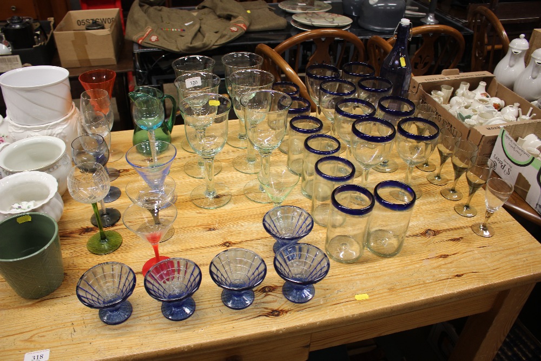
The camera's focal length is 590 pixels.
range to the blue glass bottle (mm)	1347
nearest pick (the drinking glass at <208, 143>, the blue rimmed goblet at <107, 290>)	blue rimmed goblet
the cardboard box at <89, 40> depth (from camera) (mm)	2024
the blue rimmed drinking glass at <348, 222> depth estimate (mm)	1007
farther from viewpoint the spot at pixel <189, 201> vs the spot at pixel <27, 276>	spot at pixel <189, 201>
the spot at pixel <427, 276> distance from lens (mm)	999
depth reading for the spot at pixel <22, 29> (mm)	1946
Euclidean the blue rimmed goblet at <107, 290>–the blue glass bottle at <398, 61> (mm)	817
